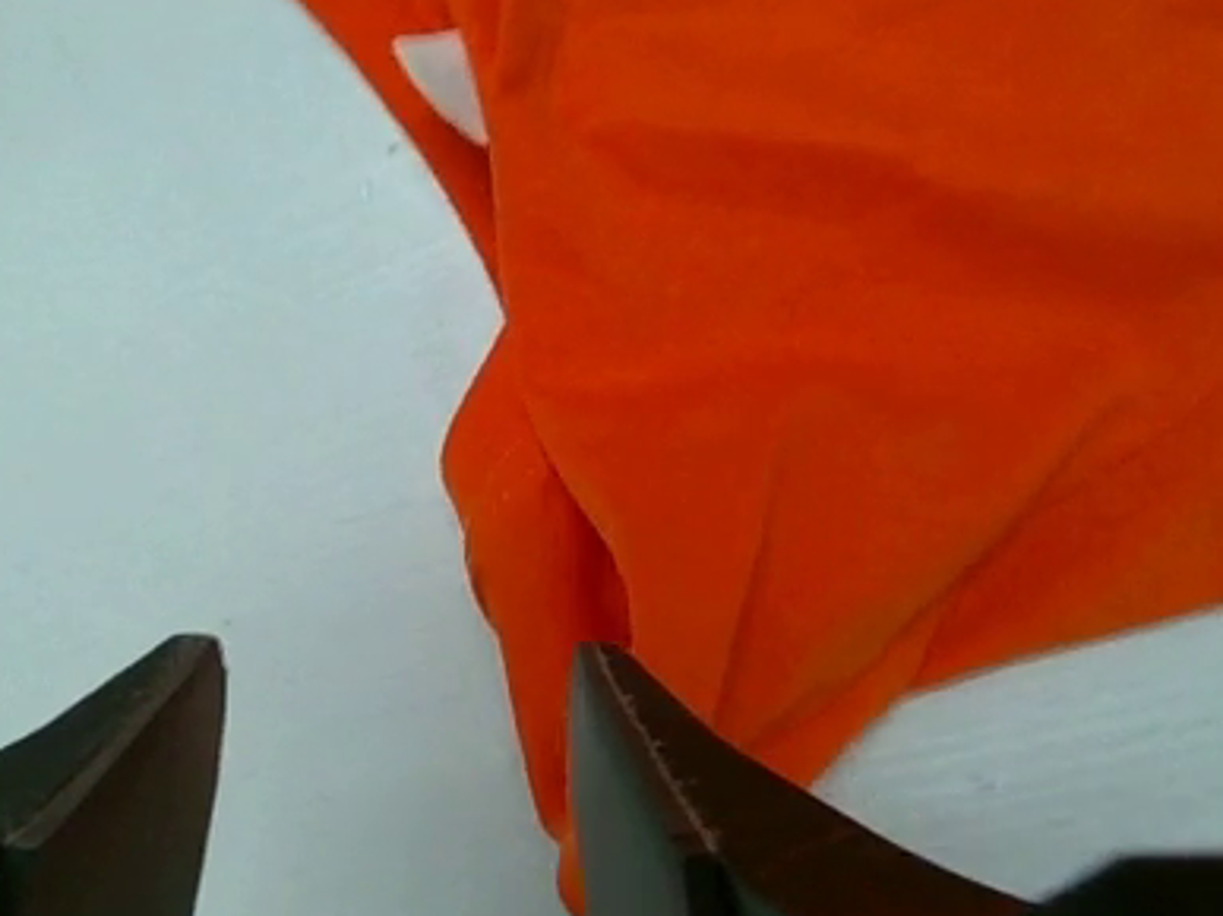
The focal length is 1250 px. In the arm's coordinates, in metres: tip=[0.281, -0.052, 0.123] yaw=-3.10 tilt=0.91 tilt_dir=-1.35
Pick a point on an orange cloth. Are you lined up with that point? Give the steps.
Orange cloth: pixel (968, 216)
Where the gripper would land, going straight down: (532, 611)
Error right in the image ≈ 0.084 m
Error up in the image ≈ 0.076 m
Image right, in the arm's axes = (cos(yaw), sin(yaw)) = (cos(-3.10), sin(-3.10)) = (-0.999, -0.042)
Image up, in the arm's axes = (-sin(yaw), cos(yaw)) = (0.042, -0.999)
Move = error right * image right + error up * image up = 0.084 * (-0.999, -0.042) + 0.076 * (0.042, -0.999) = (-0.081, -0.079) m
Target = tip + move = (0.281, -0.052) + (-0.081, -0.079) = (0.200, -0.131) m
Distance to move = sqrt((-0.081)^2 + (-0.079)^2) = 0.113 m
Lined up (within 0.02 m)? 0.113 >= 0.02, so no
